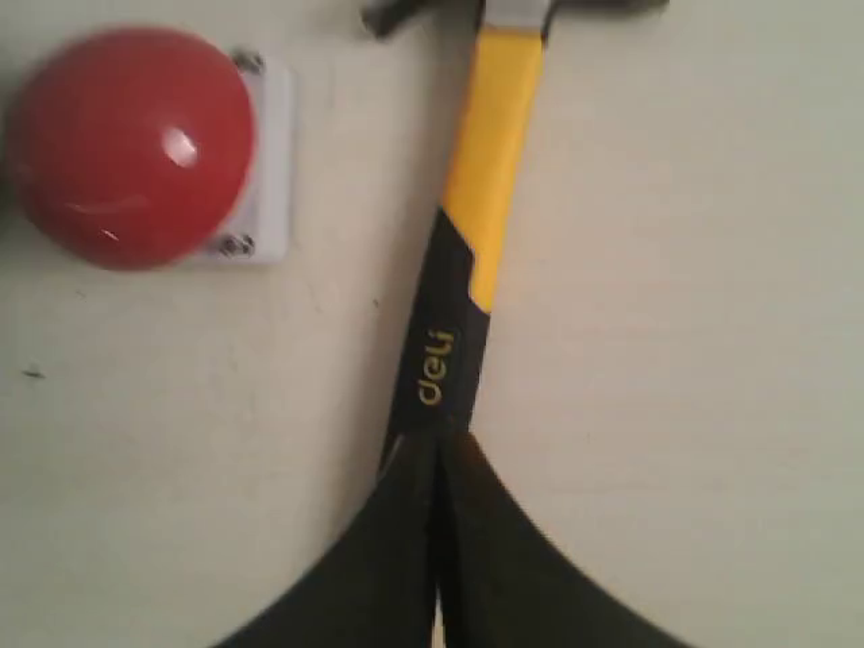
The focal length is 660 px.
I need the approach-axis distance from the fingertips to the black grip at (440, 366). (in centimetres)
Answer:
12 centimetres in the pointing direction.
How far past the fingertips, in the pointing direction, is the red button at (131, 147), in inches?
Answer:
Still 5 inches.
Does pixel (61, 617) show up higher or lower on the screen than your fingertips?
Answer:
Pixel (61, 617) is lower in the shot.
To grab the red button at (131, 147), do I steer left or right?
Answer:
Pretty sure it's left.
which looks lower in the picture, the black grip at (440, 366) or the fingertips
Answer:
In the picture, the fingertips appear lower than the black grip at (440, 366).
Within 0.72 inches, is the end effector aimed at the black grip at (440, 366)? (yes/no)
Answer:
No.
